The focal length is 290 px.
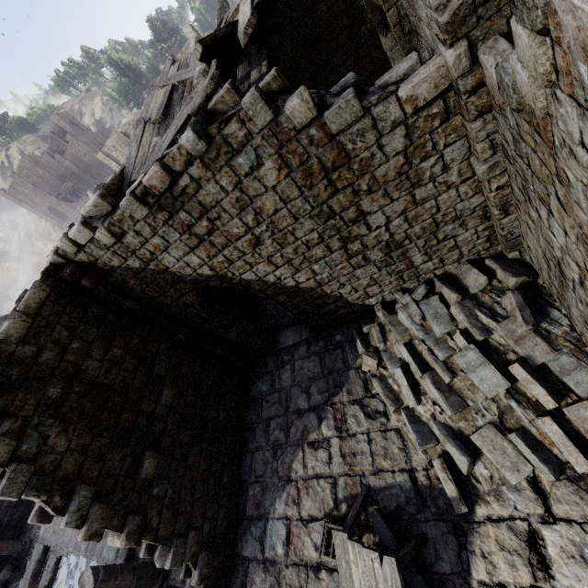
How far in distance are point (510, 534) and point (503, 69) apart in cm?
668

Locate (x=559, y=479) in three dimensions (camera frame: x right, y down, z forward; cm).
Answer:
(434, 302, 480)

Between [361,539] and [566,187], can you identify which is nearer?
[566,187]

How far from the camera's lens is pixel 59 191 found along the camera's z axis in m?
65.2

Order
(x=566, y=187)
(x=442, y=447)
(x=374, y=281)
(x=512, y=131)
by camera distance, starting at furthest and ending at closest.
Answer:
(x=374, y=281)
(x=442, y=447)
(x=512, y=131)
(x=566, y=187)

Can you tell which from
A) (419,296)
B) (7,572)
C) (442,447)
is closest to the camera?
(442,447)

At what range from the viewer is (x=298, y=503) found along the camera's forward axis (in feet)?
24.5

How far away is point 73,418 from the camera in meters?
6.45

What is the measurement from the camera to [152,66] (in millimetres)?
73500

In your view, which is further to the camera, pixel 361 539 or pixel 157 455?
pixel 157 455

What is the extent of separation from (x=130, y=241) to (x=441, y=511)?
843 cm

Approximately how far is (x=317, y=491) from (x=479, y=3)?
916 centimetres

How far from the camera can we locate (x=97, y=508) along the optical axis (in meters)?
6.17

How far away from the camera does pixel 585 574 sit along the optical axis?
4188mm

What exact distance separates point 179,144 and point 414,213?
454 centimetres

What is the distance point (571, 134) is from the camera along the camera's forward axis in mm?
2287

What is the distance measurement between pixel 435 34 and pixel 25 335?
9070 mm

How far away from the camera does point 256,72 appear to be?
8328mm

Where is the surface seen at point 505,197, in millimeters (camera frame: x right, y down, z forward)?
(3689, -1688, 5121)

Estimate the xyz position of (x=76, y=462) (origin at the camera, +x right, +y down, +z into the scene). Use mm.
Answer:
(-4605, 3573, 6230)

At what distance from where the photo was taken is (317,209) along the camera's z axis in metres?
5.82

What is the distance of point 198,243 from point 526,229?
20.9ft

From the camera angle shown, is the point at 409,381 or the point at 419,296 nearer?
the point at 409,381
